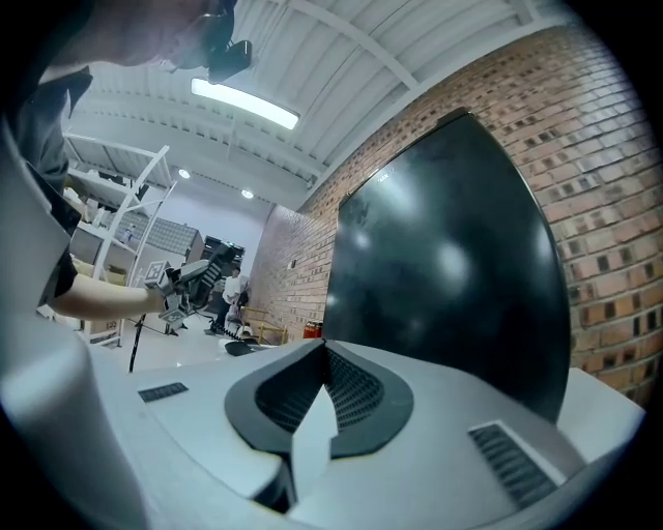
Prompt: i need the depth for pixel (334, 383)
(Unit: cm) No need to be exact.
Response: 9 centimetres

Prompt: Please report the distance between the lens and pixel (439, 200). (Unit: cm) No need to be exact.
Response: 18 centimetres

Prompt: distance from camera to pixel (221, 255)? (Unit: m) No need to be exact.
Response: 0.36 metres

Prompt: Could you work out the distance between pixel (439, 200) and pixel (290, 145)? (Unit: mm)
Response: 2310 millimetres

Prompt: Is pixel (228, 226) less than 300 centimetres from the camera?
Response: no

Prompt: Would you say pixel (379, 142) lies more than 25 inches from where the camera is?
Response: yes

